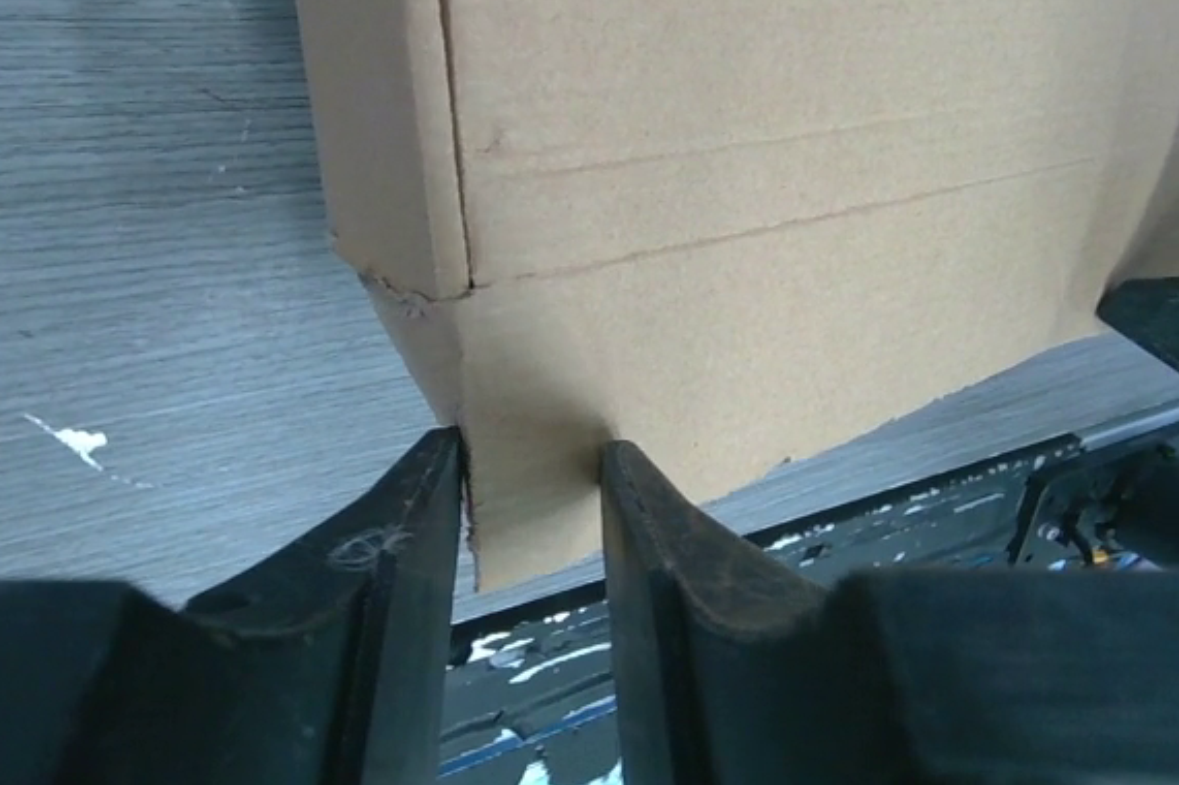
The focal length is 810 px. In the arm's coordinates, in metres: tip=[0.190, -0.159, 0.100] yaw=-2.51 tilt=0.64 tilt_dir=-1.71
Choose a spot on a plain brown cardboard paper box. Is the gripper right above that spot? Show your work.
Plain brown cardboard paper box: at (725, 151)
Spot straight below the gripper: (523, 439)
Gap right in the image: about 0.042 m
Gap up in the image: about 0.049 m
Image right, in the arm's axes = (cos(yaw), sin(yaw)) = (cos(-2.51), sin(-2.51)) = (-0.807, -0.590)
Image up, in the arm's axes = (-sin(yaw), cos(yaw)) = (0.590, -0.807)
Move = gap right * image right + gap up * image up = 0.042 * (-0.807, -0.590) + 0.049 * (0.590, -0.807) = (-0.005, -0.064) m
Target = tip + move = (0.190, -0.159) + (-0.005, -0.064) = (0.185, -0.223) m
Distance to move = sqrt((-0.005)^2 + (-0.064)^2) = 0.064 m
Lined up (within 0.02 m)? 0.064 >= 0.02, so no
